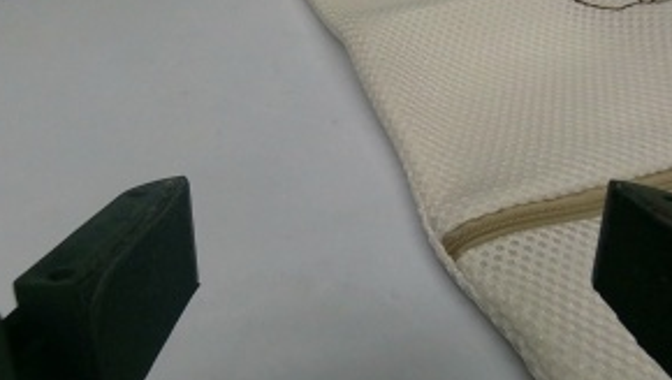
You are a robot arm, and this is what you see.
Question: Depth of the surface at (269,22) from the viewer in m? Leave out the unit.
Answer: 0.284

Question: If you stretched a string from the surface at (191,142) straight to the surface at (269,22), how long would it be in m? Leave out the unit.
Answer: 0.097

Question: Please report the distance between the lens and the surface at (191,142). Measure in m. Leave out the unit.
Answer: 0.228

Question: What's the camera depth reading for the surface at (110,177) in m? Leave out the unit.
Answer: 0.224

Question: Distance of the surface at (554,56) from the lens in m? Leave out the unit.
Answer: 0.228

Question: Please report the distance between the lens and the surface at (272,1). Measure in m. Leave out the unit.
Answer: 0.299

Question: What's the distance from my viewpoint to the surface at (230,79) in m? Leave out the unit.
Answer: 0.253

